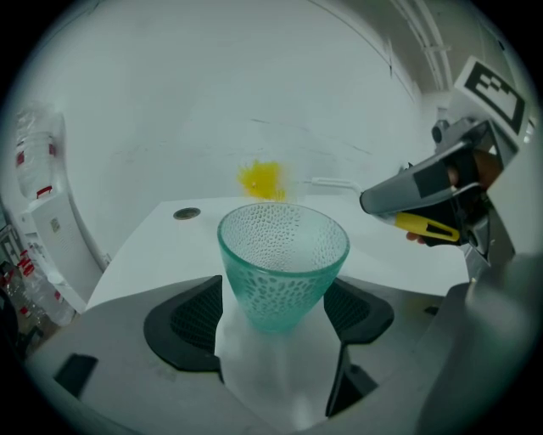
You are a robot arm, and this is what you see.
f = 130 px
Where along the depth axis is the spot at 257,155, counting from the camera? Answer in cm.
57.3 cm
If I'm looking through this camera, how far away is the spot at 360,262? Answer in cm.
18.6 cm
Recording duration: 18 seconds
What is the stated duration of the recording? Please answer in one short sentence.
The stated duration of the recording is 18 seconds.
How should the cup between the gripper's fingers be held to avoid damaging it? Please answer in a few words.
Gently, with light, even pressure.
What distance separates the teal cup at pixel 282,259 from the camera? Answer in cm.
10.2 cm
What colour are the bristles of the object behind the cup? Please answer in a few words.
Bright yellow.
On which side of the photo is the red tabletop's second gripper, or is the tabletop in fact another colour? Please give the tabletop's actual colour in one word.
White.
